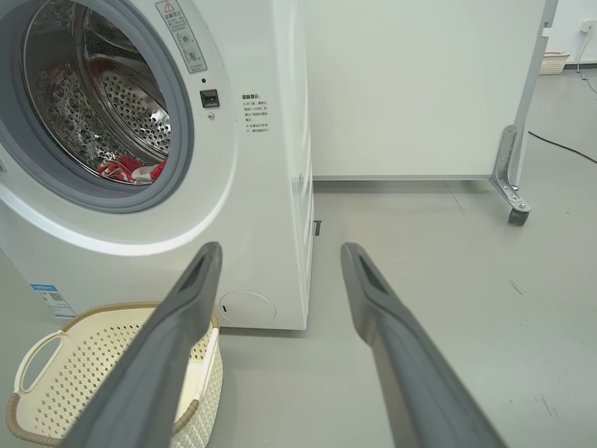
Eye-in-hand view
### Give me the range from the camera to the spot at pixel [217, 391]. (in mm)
Close to 460 mm.

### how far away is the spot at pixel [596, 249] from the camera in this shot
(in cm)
77.3 cm.

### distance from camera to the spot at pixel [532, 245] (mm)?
That's 804 mm.

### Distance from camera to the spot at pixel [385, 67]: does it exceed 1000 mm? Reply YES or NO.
NO

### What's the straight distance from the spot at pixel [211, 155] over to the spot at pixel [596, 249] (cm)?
Estimated: 92.0 cm.

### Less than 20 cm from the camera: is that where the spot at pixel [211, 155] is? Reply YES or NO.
NO

